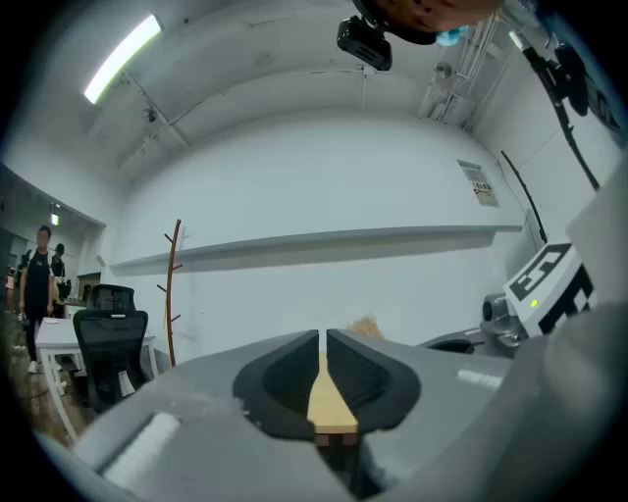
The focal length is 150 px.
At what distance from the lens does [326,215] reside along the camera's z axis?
88.9 cm

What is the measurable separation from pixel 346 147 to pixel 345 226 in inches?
28.32

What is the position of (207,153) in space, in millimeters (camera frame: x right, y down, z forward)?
(-1172, -1076, 1203)

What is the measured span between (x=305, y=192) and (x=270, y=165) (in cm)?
42.4

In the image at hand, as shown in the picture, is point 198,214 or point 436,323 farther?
point 198,214

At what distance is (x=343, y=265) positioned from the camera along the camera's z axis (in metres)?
0.955

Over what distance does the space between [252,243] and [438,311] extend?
1.360 m

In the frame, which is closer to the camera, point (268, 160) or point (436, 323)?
point (436, 323)

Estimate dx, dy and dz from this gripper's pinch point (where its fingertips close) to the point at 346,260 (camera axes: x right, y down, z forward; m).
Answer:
(0.192, -0.006, 0.851)

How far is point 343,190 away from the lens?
925mm

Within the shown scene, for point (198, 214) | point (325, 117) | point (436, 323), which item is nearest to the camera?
point (436, 323)

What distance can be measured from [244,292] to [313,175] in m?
0.960

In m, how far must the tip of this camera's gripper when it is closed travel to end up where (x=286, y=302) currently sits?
0.880

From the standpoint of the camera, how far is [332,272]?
37.40 inches

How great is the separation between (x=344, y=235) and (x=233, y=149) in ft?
4.460

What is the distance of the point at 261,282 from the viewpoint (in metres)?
0.967

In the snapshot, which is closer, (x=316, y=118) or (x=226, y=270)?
(x=226, y=270)

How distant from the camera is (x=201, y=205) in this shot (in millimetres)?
1010

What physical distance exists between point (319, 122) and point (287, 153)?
21.10 inches

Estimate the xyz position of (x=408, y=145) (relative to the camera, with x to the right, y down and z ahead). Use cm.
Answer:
(81.3, -95.2, 101.3)

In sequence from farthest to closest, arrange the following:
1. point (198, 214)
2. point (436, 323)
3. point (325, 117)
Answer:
point (325, 117) > point (198, 214) > point (436, 323)

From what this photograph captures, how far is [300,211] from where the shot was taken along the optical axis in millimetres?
910

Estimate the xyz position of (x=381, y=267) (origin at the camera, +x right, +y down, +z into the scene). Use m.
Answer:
(0.428, 0.093, 0.931)

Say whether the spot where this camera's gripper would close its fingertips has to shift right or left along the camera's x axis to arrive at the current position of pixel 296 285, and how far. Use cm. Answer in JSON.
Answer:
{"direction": "left", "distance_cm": 13.6}

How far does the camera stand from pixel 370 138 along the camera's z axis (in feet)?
3.445

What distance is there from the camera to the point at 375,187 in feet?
3.004

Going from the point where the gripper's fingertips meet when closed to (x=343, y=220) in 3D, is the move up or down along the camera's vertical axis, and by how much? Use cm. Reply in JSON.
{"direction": "up", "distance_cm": 25.3}
